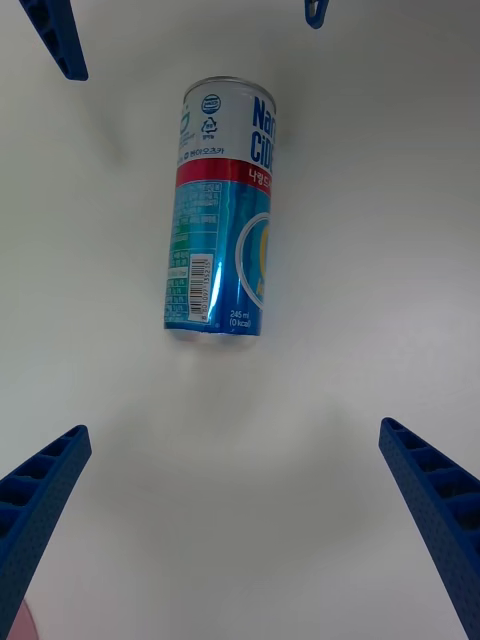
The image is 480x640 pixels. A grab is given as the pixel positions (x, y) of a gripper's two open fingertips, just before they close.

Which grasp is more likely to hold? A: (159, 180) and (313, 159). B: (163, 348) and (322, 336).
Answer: A

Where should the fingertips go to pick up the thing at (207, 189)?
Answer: [[167, 220], [291, 221]]

